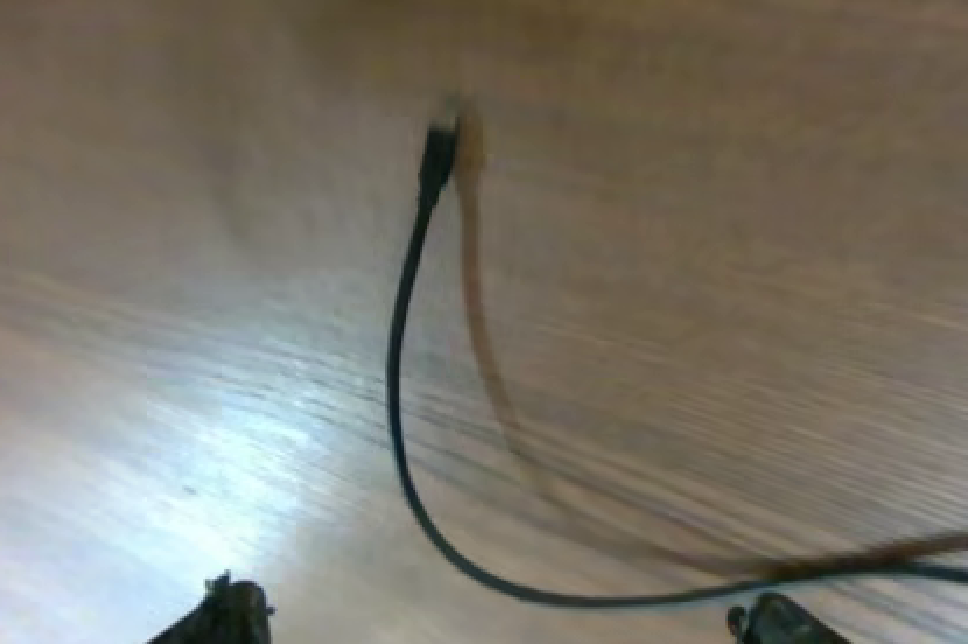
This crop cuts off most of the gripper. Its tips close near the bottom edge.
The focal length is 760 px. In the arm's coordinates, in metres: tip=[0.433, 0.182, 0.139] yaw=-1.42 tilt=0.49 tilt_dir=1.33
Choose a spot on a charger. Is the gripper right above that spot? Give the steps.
Charger: at (397, 397)
Going straight down, the gripper lands at: (734, 364)
Offset right in the image ~ -0.115 m
Offset up in the image ~ -0.027 m
Image right, in the arm's axes = (cos(yaw), sin(yaw)) = (cos(-1.42), sin(-1.42)) = (0.150, -0.989)
Image up, in the arm's axes = (-sin(yaw), cos(yaw)) = (0.989, 0.150)
Move = offset right * image right + offset up * image up = -0.115 * (0.150, -0.989) + (-0.027) * (0.989, 0.150) = (-0.044, 0.110) m
New position = tip + move = (0.433, 0.182) + (-0.044, 0.110) = (0.389, 0.292) m
Distance to move = sqrt((-0.044)**2 + 0.110**2) = 0.118 m
Lined up (within 0.02 m)? 0.118 >= 0.02, so no
